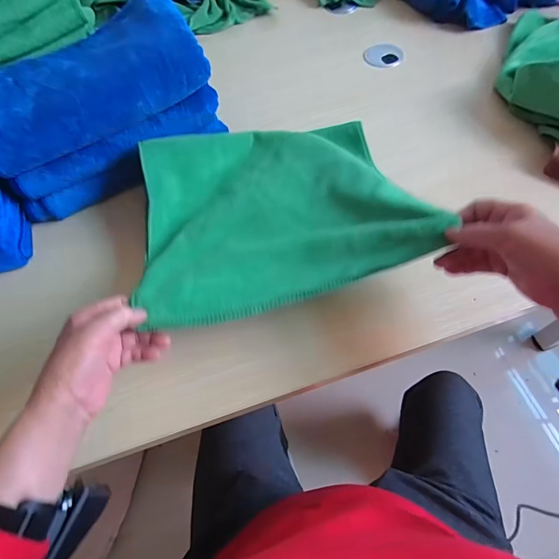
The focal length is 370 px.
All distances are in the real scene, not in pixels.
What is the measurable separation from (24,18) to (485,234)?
0.588 metres

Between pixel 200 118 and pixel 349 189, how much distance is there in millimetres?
230

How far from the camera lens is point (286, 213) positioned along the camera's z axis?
17.46 inches

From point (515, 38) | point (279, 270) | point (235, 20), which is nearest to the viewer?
point (279, 270)

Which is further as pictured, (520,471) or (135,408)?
(520,471)

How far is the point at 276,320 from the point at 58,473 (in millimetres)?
272

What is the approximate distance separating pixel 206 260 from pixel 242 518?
30.1 centimetres

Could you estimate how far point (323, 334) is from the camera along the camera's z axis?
472mm

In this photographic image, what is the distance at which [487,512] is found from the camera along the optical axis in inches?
18.79

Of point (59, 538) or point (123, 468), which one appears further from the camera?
point (123, 468)

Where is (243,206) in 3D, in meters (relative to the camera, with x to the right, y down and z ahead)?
(-0.045, -0.089, 0.459)

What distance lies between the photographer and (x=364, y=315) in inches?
18.14

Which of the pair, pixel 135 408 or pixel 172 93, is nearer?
pixel 135 408

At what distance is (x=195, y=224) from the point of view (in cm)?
44.6

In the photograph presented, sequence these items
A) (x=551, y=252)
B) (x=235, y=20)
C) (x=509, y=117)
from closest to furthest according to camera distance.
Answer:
1. (x=551, y=252)
2. (x=509, y=117)
3. (x=235, y=20)

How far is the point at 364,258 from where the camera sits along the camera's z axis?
37.4cm

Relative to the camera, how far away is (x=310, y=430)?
1177 mm

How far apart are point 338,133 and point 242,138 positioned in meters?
0.138

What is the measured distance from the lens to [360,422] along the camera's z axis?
3.820 ft

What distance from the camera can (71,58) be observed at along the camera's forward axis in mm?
477

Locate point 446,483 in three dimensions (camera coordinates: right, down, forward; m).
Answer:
(0.223, 0.273, 0.498)

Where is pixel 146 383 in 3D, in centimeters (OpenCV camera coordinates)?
(-14.6, 11.4, 41.0)

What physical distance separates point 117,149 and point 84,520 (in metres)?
0.413
